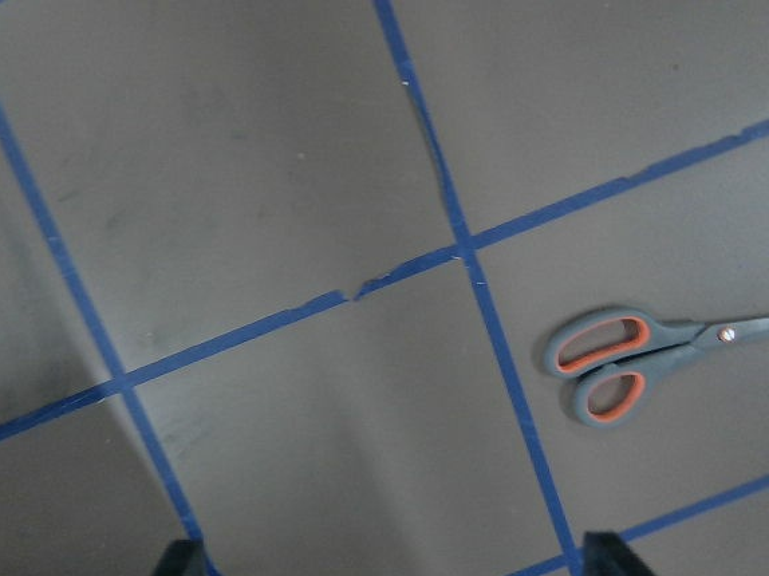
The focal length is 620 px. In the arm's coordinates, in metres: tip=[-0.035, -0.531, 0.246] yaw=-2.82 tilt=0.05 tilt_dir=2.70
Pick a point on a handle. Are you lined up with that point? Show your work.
Handle: pixel (651, 335)
Spot straight below the gripper: (349, 357)
Offset right in the picture ≈ 0.201 m
Offset up in the picture ≈ 0.011 m
Picture right, in the arm's axes = (cos(yaw), sin(yaw)) = (cos(-2.82), sin(-2.82)) = (-0.949, -0.316)
Picture up, in the arm's axes = (-sin(yaw), cos(yaw)) = (0.316, -0.949)
Move = offset right · picture right + offset up · picture up = 0.201 · (-0.949, -0.316) + 0.011 · (0.316, -0.949) = (-0.187, -0.074) m
Goal = tip + move = (-0.035, -0.531) + (-0.187, -0.074) = (-0.222, -0.605) m
Length of the move = √((-0.187)² + (-0.074)²) = 0.201 m
Lined up (within 0.02 m)? 0.201 ≥ 0.02, so no
